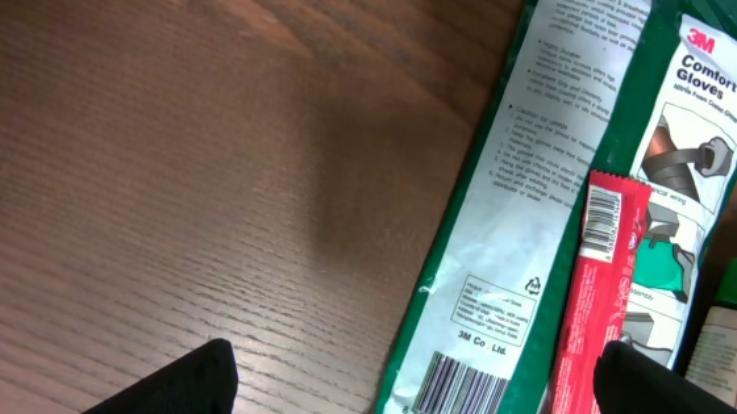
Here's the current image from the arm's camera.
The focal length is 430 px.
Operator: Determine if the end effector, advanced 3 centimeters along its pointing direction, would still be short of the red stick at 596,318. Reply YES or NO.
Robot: YES.
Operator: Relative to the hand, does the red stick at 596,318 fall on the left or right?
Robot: Right.
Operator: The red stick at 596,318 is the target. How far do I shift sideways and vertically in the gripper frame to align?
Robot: 8.3 centimeters right, 5.4 centimeters down.
